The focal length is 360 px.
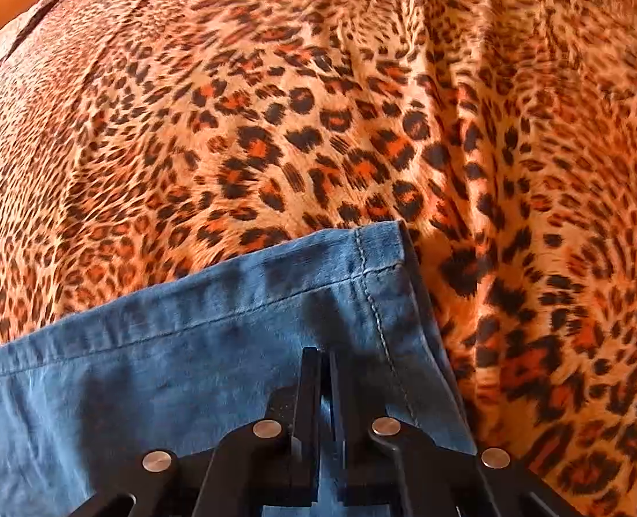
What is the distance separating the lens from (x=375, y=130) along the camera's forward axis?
167 mm

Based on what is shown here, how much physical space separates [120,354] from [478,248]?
16.5 cm

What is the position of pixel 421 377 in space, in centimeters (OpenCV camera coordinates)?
(3.8, 4.4, 12.3)

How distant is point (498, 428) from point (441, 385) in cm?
3.2

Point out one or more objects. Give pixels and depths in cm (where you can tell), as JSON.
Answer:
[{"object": "pants", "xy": [173, 377], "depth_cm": 13.7}, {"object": "leopard-print bedspread", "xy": [369, 99]}]

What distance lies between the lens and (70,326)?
14.3 cm

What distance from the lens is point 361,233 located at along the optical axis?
0.14 m

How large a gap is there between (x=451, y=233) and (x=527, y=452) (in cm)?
9.9

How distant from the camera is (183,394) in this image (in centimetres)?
13.5

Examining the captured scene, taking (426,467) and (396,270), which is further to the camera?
(396,270)

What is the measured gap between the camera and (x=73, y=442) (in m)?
0.13

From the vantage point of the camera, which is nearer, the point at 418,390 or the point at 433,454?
the point at 433,454

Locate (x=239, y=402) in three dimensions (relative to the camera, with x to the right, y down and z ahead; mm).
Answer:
(-31, 57, 130)

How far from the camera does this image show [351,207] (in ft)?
0.51

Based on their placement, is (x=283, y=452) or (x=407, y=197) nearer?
(x=283, y=452)

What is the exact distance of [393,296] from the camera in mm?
131

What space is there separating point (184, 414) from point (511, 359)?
0.14 m

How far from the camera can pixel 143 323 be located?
141 millimetres
